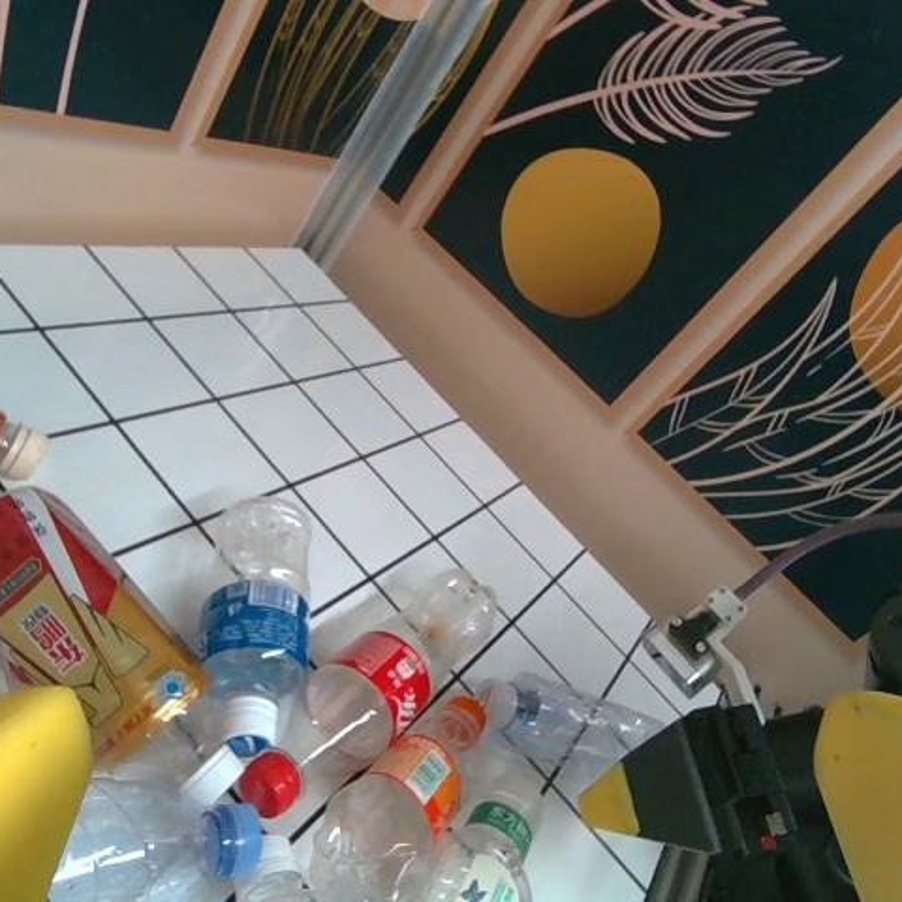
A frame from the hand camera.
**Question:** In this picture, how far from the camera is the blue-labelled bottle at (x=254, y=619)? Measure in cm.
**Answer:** 41.4cm

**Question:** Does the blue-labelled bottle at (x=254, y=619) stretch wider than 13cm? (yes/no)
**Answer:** no

